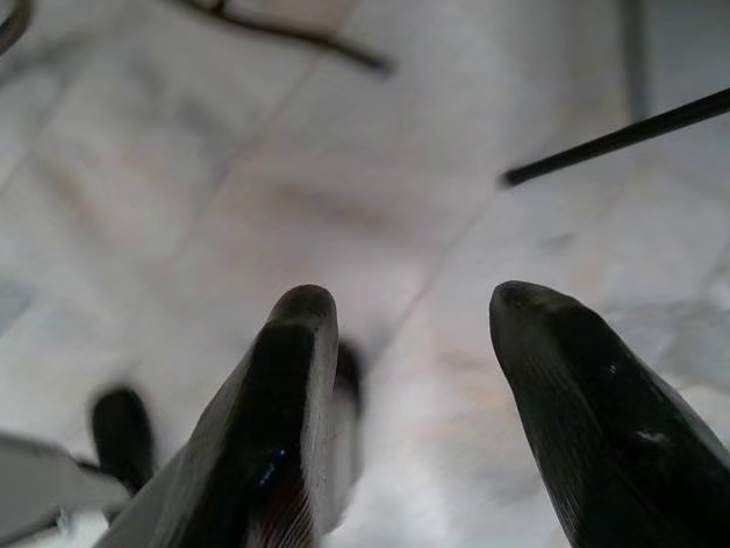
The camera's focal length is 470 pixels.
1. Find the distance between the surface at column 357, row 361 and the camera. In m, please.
0.63 m.
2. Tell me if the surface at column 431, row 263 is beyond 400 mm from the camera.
Yes.
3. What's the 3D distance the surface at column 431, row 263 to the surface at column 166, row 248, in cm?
37 cm.
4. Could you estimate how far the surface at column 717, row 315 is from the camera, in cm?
64 cm.
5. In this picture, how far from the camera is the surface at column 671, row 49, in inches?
32 in.
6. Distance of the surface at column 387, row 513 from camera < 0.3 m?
No.
